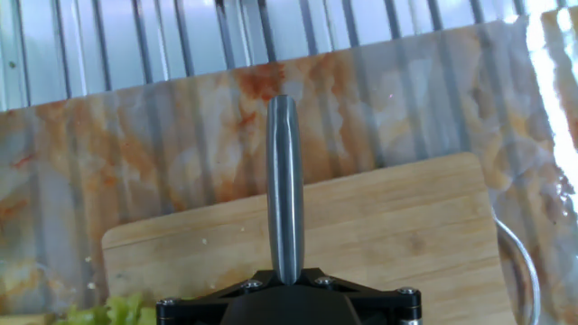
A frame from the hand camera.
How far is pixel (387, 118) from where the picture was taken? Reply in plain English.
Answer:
Along the camera's viewing axis, pixel (387, 118) is 386 mm out.
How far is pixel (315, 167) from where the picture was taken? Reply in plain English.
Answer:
Along the camera's viewing axis, pixel (315, 167) is 383 mm out.
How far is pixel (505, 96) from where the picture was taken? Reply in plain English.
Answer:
Along the camera's viewing axis, pixel (505, 96) is 386 mm out.
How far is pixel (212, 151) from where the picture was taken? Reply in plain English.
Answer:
Along the camera's viewing axis, pixel (212, 151) is 387 mm out.
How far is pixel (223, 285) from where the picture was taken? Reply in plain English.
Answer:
Along the camera's viewing axis, pixel (223, 285) is 355 mm out.
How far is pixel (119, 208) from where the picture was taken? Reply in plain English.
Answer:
Along the camera's viewing axis, pixel (119, 208) is 383 mm out.
